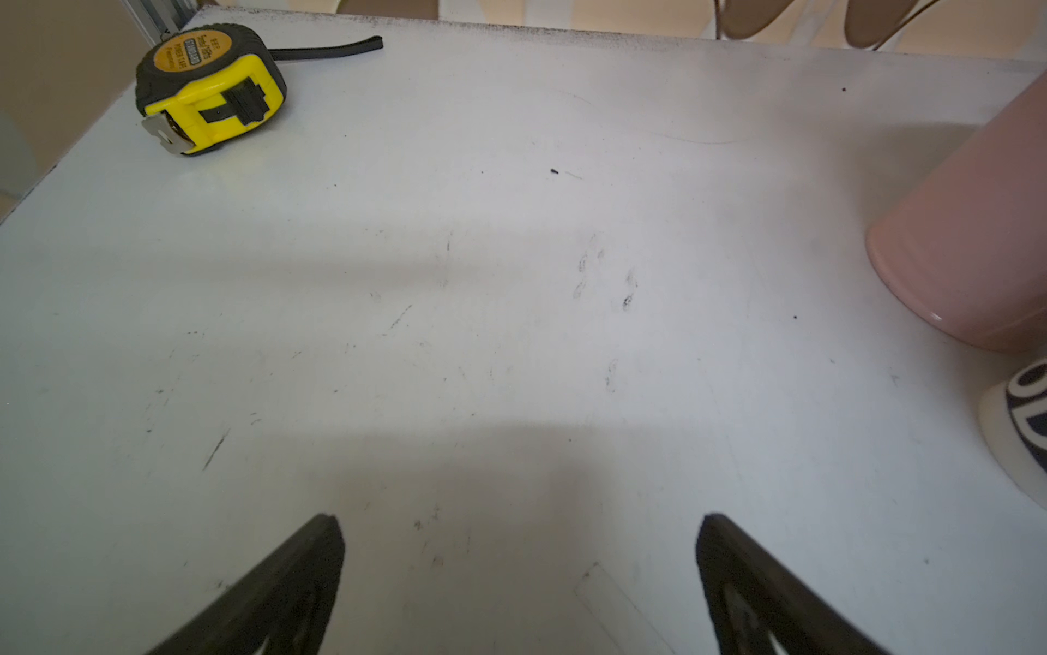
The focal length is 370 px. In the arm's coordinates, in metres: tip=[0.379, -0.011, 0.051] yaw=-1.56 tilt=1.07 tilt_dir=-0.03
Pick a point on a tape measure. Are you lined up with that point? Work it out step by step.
Tape measure: at (209, 80)
Going straight down, the gripper lands at: (513, 548)
Error right in the picture ≈ -0.167 m
Error up in the picture ≈ 0.200 m
Picture right, in the arm's axes = (cos(yaw), sin(yaw)) = (cos(-1.56), sin(-1.56)) = (0.011, -1.000)
Picture up, in the arm's axes = (-sin(yaw), cos(yaw)) = (1.000, 0.011)
Move = error right · picture right + error up · picture up = -0.167 · (0.011, -1.000) + 0.200 · (1.000, 0.011) = (0.198, 0.169) m
Goal = tip + move = (0.379, -0.011) + (0.198, 0.169) = (0.577, 0.158) m
Length of the move = √(0.198² + 0.169²) = 0.260 m
Lined up (within 0.02 m)? 0.260 ≥ 0.02, so no
